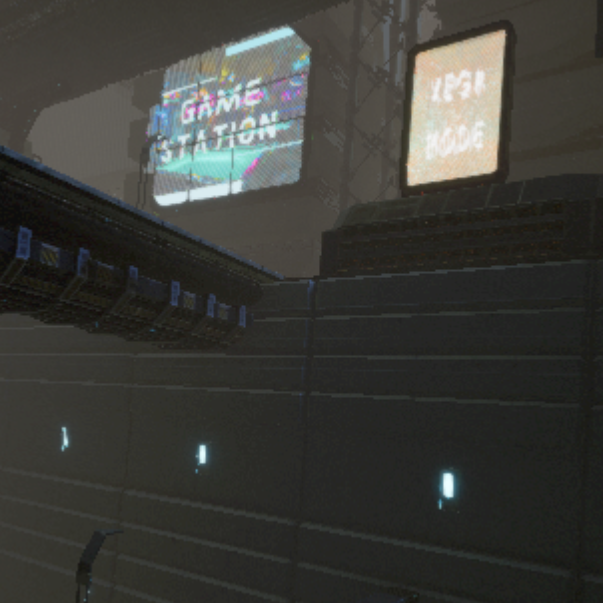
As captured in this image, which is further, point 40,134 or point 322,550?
point 40,134

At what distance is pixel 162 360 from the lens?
714 inches

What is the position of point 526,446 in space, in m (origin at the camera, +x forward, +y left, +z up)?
(13.34, -4.43, -3.00)

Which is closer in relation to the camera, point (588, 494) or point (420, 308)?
point (588, 494)

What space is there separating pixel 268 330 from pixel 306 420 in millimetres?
2535

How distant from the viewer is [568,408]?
12962 mm

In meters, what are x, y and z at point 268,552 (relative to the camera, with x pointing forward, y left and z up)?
(15.45, 0.86, -6.35)

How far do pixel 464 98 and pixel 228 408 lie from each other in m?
17.0

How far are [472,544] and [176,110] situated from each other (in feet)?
92.0

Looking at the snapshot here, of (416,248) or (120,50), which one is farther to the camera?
(120,50)

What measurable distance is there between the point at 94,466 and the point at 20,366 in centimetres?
503

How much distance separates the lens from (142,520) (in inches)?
681

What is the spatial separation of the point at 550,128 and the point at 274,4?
10.9 meters

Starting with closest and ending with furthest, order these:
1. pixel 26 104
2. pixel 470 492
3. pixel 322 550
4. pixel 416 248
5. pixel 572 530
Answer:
1. pixel 572 530
2. pixel 470 492
3. pixel 322 550
4. pixel 416 248
5. pixel 26 104

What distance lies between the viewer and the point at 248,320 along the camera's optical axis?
16.7m

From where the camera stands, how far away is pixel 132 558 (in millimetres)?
17290

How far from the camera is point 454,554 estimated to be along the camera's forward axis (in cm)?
1327

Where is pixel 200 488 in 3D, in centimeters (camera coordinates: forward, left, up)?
(1683, 281, -517)

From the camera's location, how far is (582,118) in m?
25.5

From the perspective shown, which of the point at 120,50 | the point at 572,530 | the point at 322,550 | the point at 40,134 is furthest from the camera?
the point at 40,134

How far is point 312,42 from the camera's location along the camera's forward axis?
31.2 meters

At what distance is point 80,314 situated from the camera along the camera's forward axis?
13083 millimetres

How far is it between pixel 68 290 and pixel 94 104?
38.0 m
